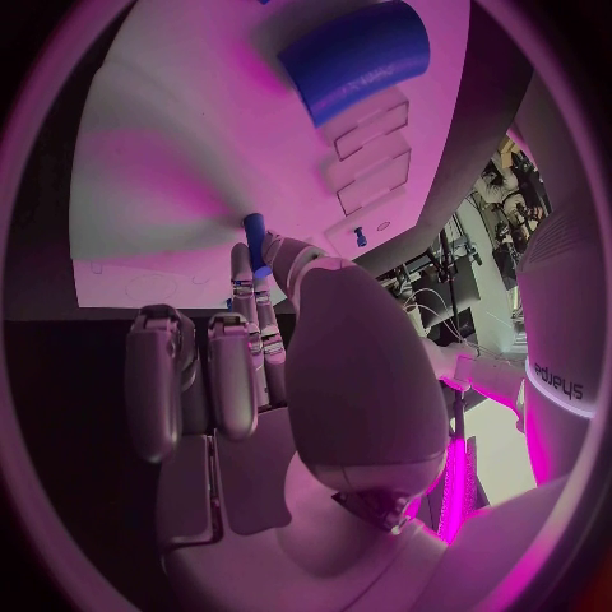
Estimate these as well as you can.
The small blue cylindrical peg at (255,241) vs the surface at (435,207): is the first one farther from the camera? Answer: no
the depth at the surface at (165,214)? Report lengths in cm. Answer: 9.2
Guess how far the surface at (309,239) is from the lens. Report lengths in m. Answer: 0.204
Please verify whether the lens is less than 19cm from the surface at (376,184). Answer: yes
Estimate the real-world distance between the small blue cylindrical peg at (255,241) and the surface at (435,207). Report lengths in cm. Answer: 34.1
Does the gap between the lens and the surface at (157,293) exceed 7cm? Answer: yes
